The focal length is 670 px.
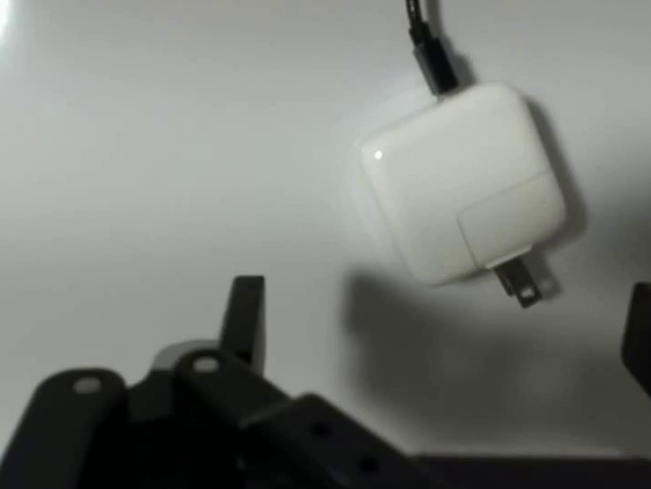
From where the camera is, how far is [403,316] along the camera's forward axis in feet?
0.690

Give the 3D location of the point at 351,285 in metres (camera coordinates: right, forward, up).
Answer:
(0.008, 0.208, -0.013)

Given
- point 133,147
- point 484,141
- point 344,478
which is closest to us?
point 344,478

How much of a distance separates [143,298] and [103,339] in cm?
1.9

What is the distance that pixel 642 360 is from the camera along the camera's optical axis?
15.3 cm

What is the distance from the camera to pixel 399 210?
0.179 meters

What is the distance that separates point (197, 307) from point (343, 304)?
0.150ft

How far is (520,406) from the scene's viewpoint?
217mm

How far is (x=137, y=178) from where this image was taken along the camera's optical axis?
0.201 metres

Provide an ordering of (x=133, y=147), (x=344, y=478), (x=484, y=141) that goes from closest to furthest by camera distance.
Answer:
(x=344, y=478)
(x=484, y=141)
(x=133, y=147)

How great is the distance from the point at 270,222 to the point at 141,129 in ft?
0.155

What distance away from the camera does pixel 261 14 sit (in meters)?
0.192

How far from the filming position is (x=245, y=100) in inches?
7.76

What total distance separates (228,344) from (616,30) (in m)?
0.148

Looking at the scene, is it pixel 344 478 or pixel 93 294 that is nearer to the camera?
pixel 344 478

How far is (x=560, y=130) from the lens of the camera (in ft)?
0.653

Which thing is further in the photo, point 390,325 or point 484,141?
point 390,325

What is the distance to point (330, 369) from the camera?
0.701 ft

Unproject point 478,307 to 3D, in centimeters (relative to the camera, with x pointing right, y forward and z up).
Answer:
(4.8, 21.0, -2.0)

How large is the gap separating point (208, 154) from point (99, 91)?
0.120 ft

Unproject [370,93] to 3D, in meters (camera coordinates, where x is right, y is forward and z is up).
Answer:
(0.013, 0.197, 0.045)

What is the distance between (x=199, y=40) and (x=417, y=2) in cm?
6.4

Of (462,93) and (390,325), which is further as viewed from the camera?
(390,325)
